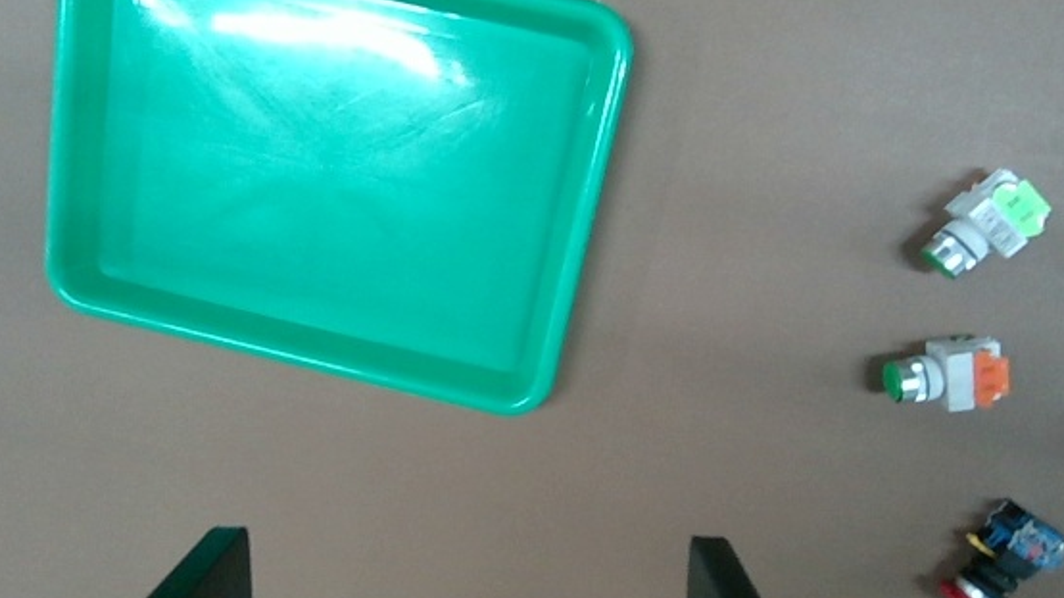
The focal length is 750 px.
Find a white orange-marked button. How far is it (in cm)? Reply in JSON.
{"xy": [947, 377], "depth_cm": 44.3}
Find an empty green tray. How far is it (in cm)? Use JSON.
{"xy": [340, 154], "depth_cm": 46.8}
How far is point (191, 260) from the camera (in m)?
0.494
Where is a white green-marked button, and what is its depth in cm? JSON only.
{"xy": [990, 222], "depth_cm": 41.9}
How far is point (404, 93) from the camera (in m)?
0.455
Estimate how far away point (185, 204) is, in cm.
48.5
